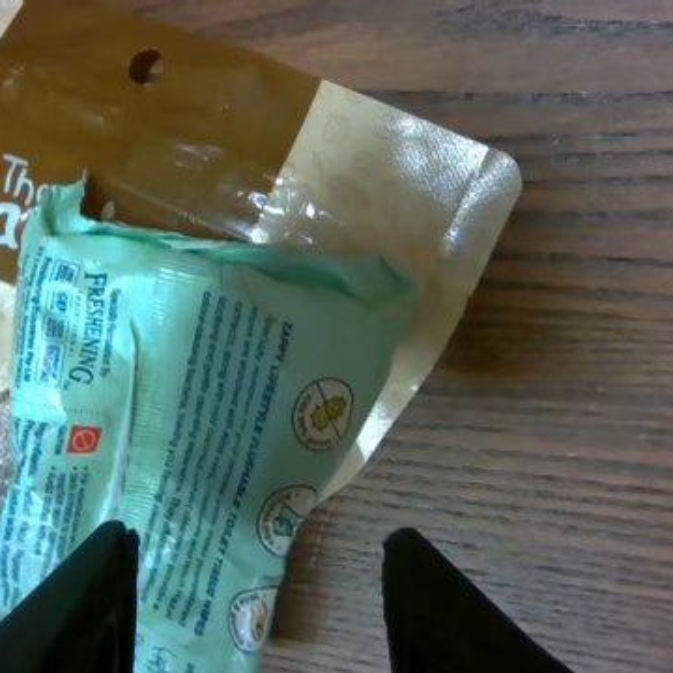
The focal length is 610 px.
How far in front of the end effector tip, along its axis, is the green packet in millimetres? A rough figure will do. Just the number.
17
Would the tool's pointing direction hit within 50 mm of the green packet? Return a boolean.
True
